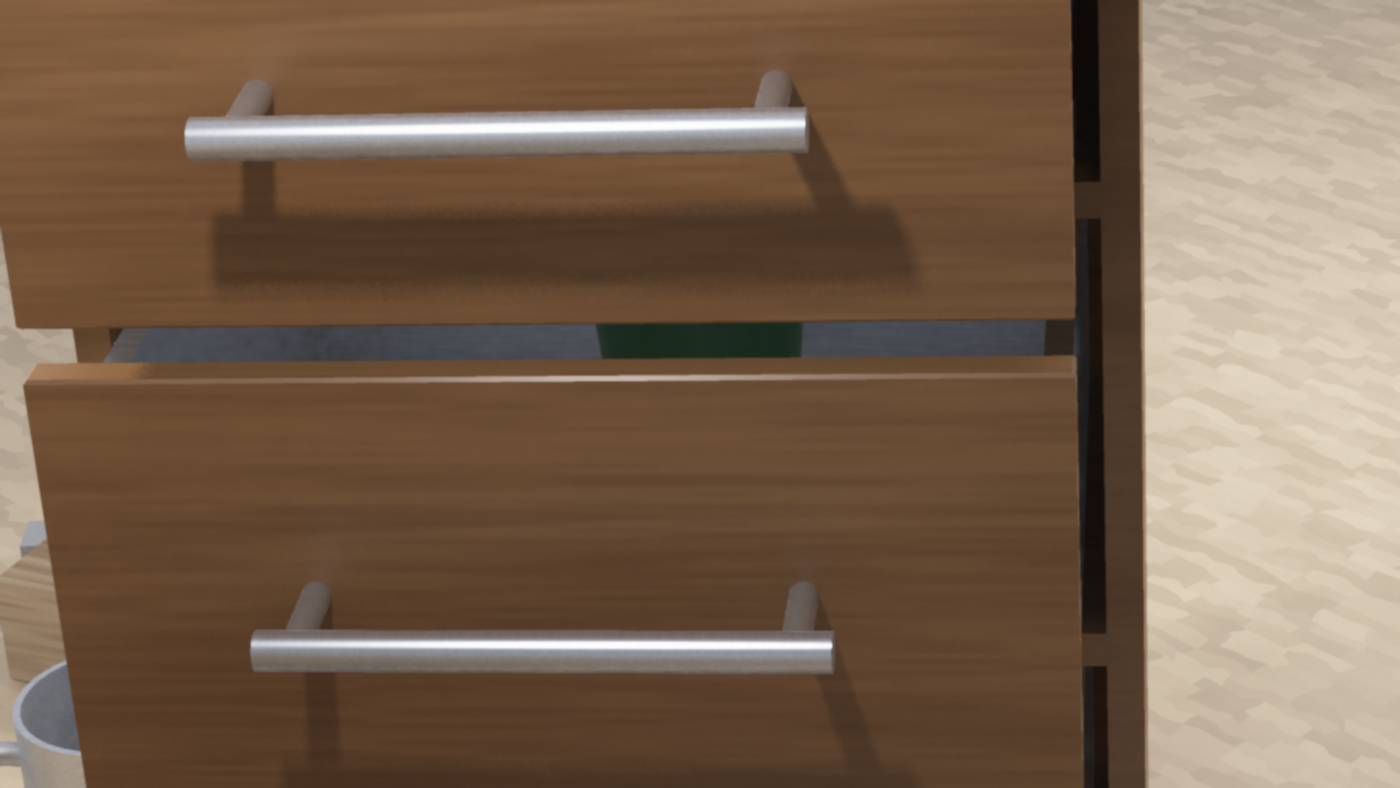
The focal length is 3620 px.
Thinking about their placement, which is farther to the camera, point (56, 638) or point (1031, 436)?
point (56, 638)

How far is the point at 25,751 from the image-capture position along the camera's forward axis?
1447mm

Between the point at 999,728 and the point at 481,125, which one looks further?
the point at 999,728

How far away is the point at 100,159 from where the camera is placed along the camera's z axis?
36.20 inches

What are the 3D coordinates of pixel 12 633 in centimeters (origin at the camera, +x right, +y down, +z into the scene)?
(-31.4, 10.9, 165.3)

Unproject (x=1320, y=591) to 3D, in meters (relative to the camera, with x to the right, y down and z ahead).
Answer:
(0.286, 0.091, 1.668)

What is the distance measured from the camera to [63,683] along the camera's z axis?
4.905 ft

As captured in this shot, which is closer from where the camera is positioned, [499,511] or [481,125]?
[481,125]

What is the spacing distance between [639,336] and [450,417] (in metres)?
0.142

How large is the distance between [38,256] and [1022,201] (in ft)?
0.832

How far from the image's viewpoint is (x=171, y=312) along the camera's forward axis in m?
0.936

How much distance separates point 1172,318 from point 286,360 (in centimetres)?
84.6

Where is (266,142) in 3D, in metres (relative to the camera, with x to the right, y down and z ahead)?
(-0.105, -0.061, 0.873)

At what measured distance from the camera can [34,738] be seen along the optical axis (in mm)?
1441

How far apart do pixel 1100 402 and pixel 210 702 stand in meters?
0.345

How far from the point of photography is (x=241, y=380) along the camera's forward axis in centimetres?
94.2

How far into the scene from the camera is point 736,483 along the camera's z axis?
938mm

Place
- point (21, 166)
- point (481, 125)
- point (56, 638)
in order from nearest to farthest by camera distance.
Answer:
point (481, 125)
point (21, 166)
point (56, 638)

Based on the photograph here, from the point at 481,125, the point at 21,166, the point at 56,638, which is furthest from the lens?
the point at 56,638

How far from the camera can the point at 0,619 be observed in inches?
65.08

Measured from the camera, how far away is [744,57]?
0.888 m

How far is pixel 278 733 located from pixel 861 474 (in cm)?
18.1

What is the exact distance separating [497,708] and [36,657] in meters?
0.722
